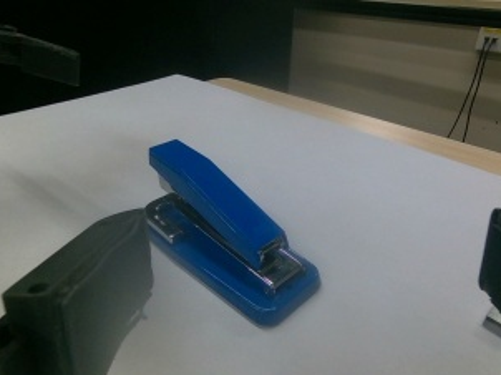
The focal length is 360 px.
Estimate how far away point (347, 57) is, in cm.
148.1
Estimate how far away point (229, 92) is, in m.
0.534
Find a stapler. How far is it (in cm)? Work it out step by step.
Location: (216, 233)
Opposite edges: (186, 269), (251, 200)
Apparent span = √((251 - 186)² + (269 - 200)²) = 95 px
Real span ≈ 5.9 cm
Distance from the camera = focal length × real span / apparent span = 360 × 5.9 / 95 = 22.4 cm
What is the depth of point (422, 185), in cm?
31.3
